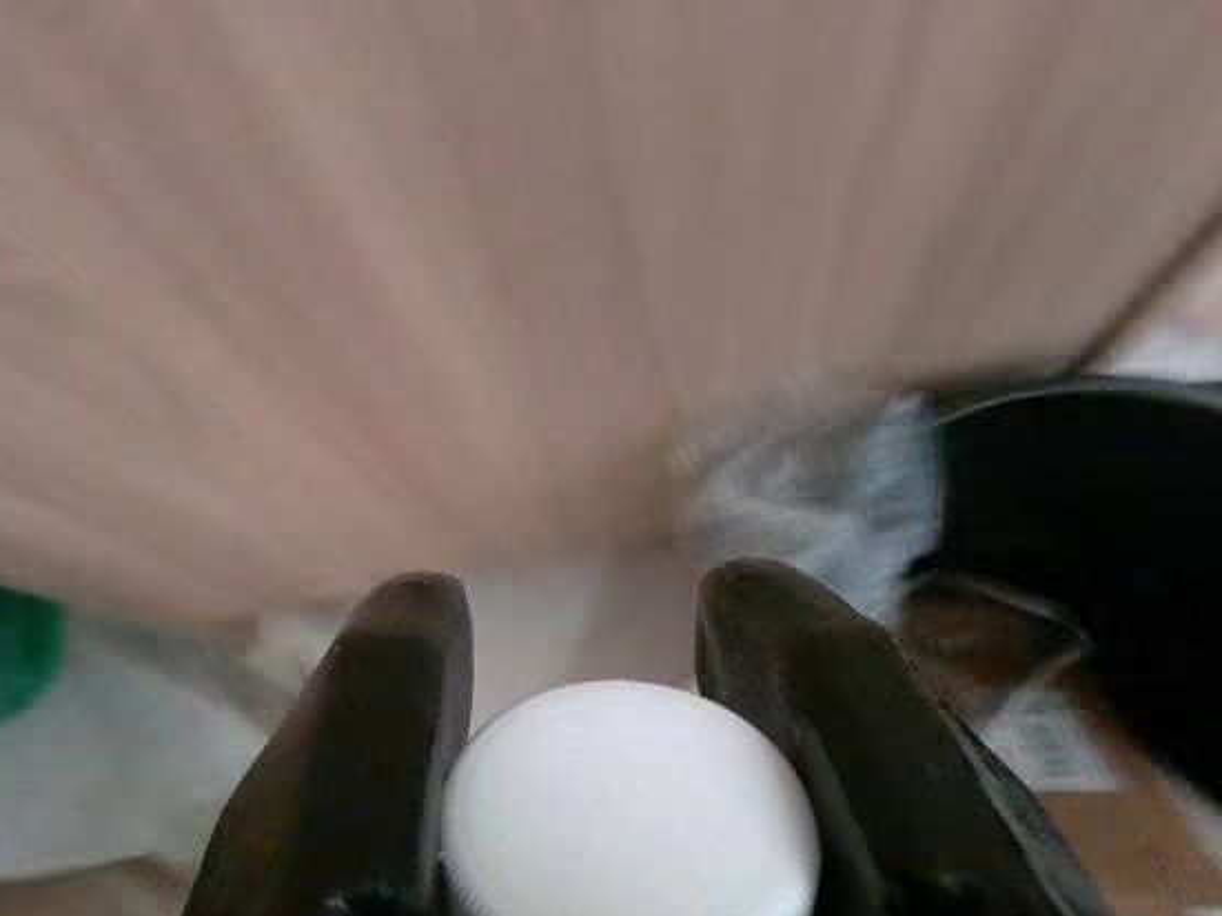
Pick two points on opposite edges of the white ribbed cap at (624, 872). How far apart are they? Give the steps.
Actual size ≈ 2.6 cm
Edges: (446, 872), (819, 872)
Size in pixels = 819 − 446 = 373 px
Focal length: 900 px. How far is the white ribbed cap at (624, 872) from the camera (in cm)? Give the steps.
Depth = focal length × actual size / size in pixels = 900 × 2.6 / 373 = 6.3 cm
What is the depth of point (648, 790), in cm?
6.5
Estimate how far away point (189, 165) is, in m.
0.217
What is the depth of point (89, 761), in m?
0.862
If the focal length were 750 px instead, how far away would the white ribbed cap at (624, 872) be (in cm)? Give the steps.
Depth = focal length × actual size / size in pixels = 750 × 2.6 / 373 = 5.2 cm
